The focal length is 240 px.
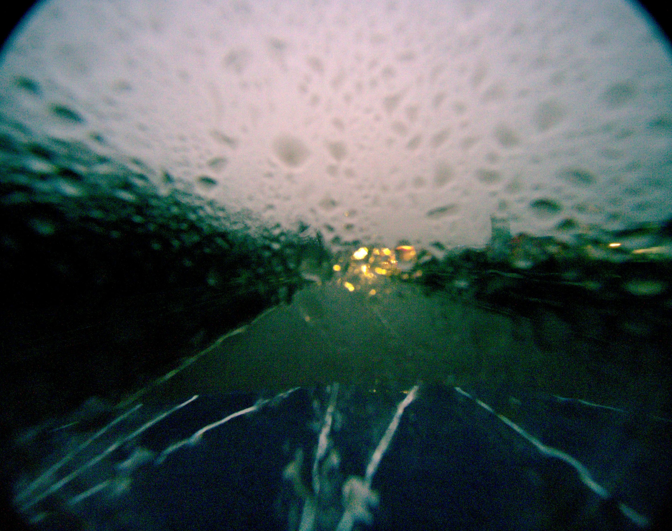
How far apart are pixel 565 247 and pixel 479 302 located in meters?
70.9

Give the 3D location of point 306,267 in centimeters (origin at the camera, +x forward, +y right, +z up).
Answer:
(7253, -954, 3)

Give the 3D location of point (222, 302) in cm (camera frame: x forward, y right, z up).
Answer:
(794, -388, -116)

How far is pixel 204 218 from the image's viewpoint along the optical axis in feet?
167

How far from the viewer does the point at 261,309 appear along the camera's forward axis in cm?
946

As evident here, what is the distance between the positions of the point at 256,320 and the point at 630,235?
56.3 feet

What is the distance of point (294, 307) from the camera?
965 centimetres

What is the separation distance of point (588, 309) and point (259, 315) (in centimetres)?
917

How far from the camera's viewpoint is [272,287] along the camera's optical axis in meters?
11.6

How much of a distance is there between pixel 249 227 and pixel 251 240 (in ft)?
12.9

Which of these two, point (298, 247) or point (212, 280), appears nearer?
point (212, 280)

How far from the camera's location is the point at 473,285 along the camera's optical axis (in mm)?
10227

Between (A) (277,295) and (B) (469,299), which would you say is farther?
(A) (277,295)

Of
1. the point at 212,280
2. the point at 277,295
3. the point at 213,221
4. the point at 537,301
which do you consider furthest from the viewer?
the point at 213,221

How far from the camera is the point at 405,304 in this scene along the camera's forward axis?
974 centimetres

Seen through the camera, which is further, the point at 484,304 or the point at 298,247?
the point at 298,247

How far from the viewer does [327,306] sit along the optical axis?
10004mm

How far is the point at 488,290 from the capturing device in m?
9.36

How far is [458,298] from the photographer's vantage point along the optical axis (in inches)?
417

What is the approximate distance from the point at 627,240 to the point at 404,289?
10.7 meters

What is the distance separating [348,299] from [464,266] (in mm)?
40133

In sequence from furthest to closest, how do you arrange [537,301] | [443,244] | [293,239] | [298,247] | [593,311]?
[293,239] > [298,247] > [537,301] > [593,311] > [443,244]

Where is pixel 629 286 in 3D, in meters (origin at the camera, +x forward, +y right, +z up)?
(4.92, 6.10, -0.39)
